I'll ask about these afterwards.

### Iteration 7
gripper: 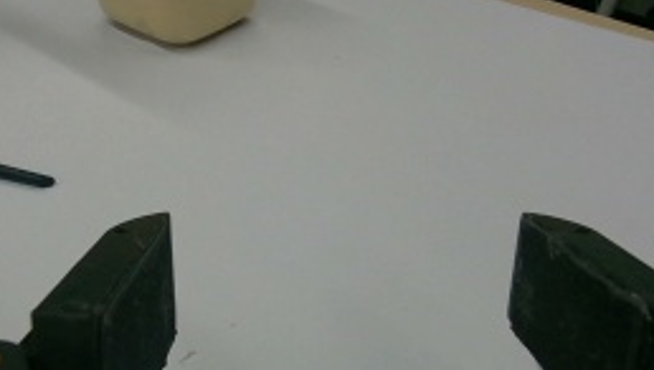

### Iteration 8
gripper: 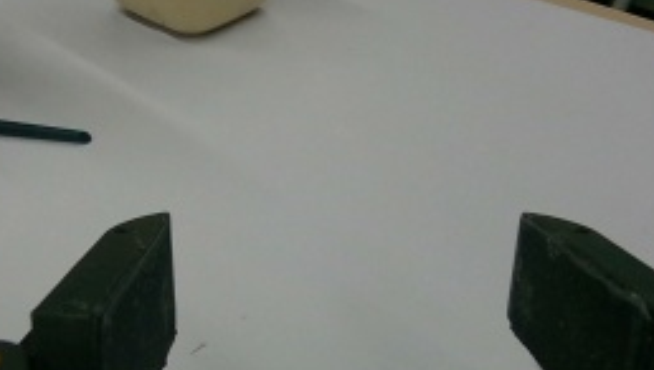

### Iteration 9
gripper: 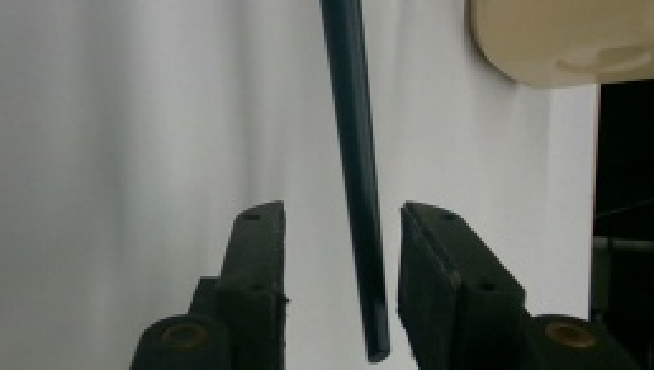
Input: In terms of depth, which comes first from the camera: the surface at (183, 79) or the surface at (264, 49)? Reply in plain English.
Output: The surface at (183, 79), by the look of it.
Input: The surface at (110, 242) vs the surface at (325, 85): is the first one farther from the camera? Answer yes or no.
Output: no
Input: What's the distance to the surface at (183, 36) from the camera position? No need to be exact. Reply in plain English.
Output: It's 134 mm away.
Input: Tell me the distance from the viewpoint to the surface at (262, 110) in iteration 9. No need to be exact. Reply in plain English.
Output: 155 mm.
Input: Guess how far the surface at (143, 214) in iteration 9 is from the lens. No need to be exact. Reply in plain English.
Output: 124 mm.
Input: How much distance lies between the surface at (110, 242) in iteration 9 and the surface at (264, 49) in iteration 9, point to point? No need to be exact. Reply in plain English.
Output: Roughly 70 mm in a straight line.
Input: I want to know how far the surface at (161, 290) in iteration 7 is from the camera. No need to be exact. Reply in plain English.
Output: 89 mm or so.
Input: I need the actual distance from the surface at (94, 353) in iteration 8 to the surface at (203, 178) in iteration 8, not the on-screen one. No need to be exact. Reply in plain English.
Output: 179 mm
